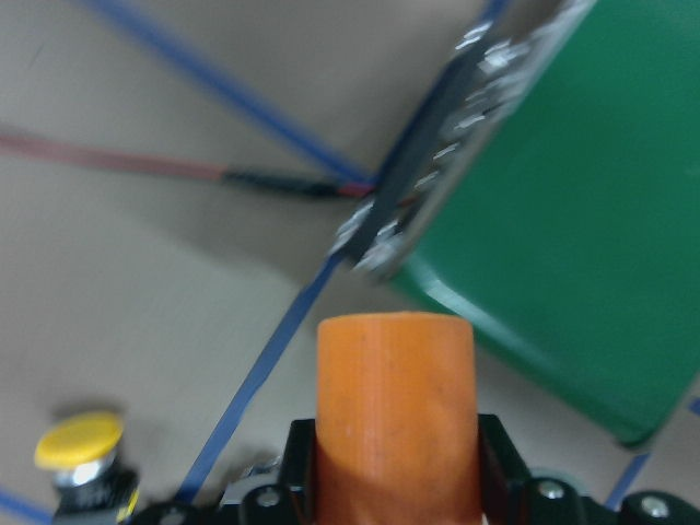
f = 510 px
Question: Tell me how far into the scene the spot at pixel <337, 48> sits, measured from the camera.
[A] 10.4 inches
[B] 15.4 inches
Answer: A

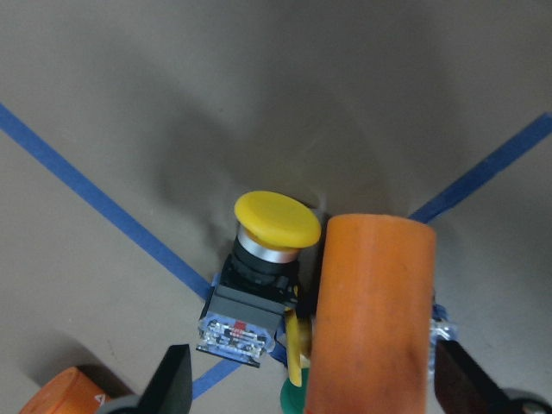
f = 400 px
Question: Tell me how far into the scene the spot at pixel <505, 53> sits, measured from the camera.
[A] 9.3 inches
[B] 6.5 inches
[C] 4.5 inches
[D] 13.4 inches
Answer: B

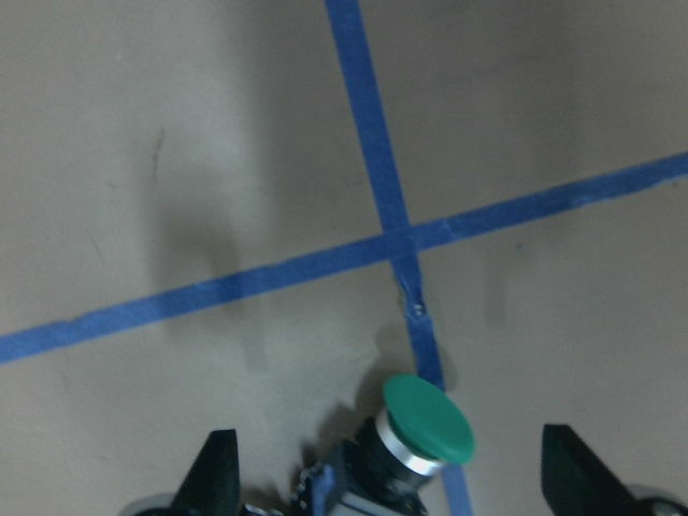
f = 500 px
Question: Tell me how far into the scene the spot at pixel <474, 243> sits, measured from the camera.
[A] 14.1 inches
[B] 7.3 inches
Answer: B

